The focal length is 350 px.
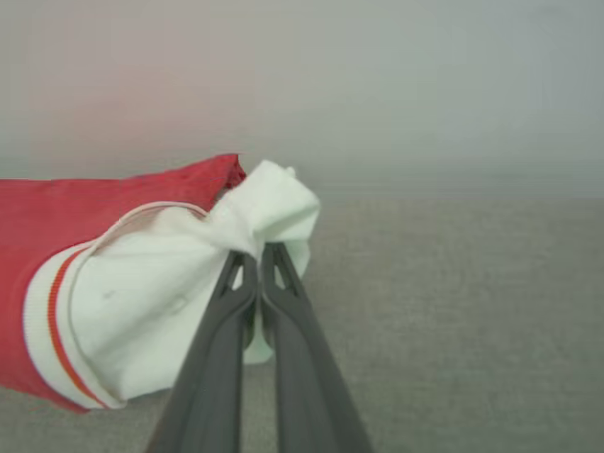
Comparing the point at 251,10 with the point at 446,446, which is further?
the point at 251,10

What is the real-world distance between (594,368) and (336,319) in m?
0.131

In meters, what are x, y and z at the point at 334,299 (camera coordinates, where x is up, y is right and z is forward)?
(-0.043, 0.019, 0.210)

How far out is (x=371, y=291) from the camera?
0.710 feet

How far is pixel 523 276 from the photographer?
0.758ft

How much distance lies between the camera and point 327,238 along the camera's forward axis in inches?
9.75

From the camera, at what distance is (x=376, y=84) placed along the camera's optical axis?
1.127ft

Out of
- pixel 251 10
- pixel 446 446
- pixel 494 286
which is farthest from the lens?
pixel 251 10

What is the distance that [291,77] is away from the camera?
0.338 m

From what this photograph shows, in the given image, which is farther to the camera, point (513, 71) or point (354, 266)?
point (513, 71)

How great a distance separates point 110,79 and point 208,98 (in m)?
0.104

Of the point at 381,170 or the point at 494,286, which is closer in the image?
the point at 494,286

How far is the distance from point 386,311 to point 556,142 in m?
0.313

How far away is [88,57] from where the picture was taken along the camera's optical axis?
12.55 inches

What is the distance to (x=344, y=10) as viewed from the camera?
11.62 inches

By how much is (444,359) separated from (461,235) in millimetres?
99

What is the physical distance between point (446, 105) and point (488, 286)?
0.210 m

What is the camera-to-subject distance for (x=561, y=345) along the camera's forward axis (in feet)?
0.649

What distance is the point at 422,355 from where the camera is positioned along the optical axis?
0.189 m

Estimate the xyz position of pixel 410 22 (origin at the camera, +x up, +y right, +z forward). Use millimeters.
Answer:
(174, 91, 303)

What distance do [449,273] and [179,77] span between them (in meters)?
0.300

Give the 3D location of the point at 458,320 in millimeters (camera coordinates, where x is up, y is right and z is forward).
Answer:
(-52, 86, 205)

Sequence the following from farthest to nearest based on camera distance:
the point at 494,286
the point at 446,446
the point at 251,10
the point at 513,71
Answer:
the point at 513,71 > the point at 251,10 > the point at 494,286 > the point at 446,446
